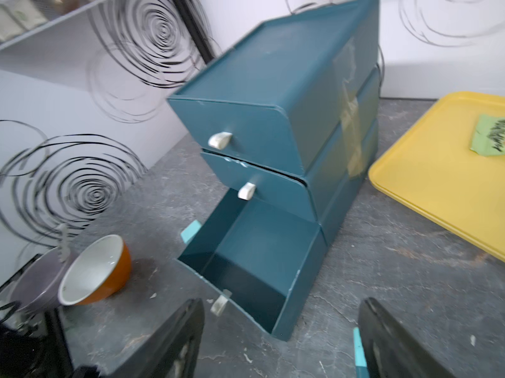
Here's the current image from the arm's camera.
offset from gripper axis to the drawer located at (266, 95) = left 13 mm, up 74 mm
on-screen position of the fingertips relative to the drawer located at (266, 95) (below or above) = below
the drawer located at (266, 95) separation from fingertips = 145 mm
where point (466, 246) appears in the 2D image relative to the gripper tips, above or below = above
